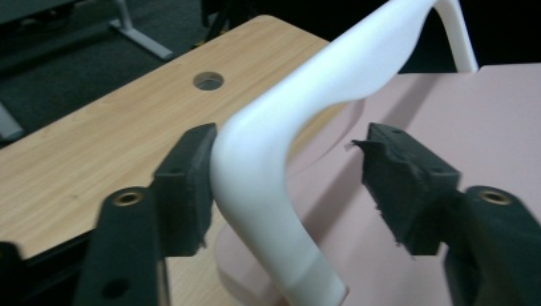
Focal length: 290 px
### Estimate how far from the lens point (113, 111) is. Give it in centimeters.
Close to 40.9 centimetres.

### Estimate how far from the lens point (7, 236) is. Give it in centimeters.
Close to 29.1 centimetres.

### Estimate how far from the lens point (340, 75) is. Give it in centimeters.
Close to 11.2 centimetres.

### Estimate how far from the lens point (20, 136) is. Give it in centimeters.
Close to 115.3 centimetres.

